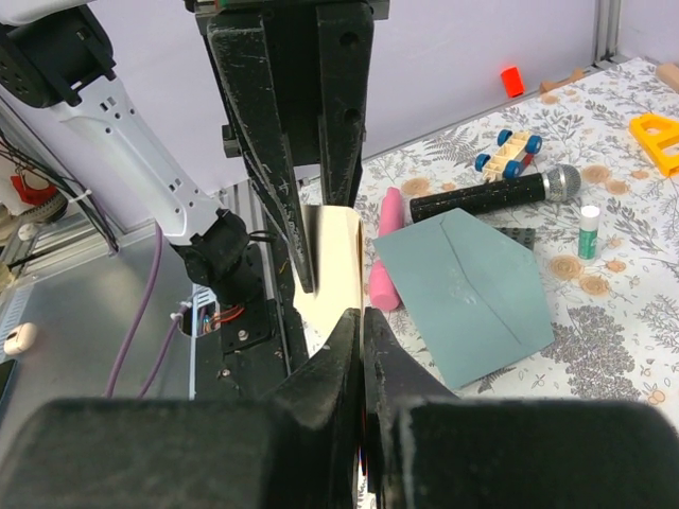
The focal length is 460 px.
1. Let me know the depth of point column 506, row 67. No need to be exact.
The camera is 0.87 m from point column 506, row 67.
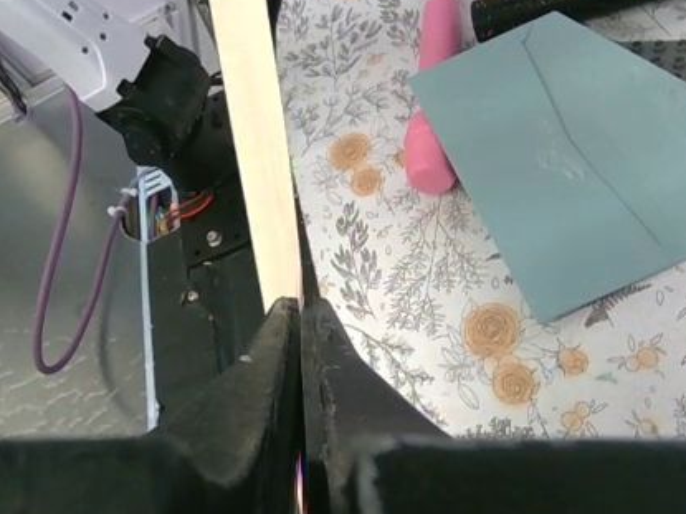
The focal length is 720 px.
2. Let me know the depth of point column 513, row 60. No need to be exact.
The camera is 0.55 m from point column 513, row 60.
